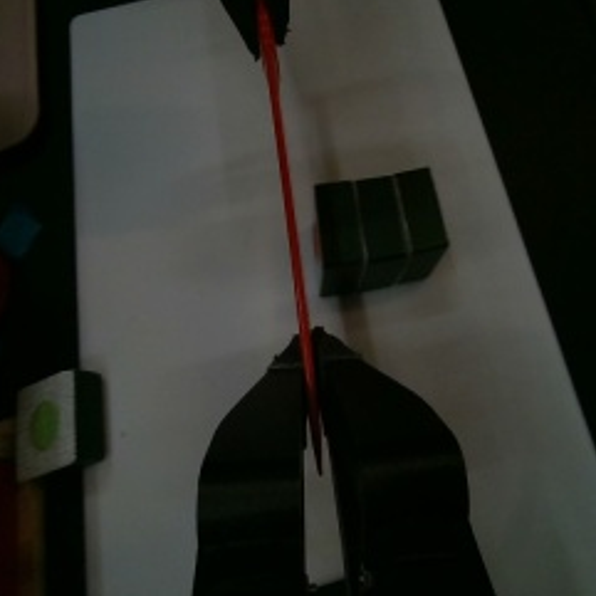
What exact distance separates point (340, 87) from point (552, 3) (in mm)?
162

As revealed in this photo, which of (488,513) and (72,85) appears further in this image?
(72,85)

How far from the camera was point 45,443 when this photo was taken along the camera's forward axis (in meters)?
0.183

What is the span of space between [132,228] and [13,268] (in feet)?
0.235

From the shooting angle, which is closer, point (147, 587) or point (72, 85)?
point (147, 587)

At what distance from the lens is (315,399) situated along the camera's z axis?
0.111m

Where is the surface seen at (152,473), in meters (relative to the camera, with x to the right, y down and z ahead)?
(-0.075, 0.068, 0.197)

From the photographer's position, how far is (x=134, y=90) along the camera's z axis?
10.14 inches

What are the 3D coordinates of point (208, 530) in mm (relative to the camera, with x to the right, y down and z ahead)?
(-16, 32, 71)

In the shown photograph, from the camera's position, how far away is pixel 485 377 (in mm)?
201

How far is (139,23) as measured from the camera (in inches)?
10.72

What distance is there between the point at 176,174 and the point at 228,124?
0.137ft

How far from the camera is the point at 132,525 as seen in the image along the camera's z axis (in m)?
0.191

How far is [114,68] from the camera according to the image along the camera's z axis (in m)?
0.262

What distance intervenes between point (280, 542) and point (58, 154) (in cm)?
25.6

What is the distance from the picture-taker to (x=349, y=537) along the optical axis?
0.102 metres

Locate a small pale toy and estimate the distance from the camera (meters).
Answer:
[48, 421], 0.185 meters
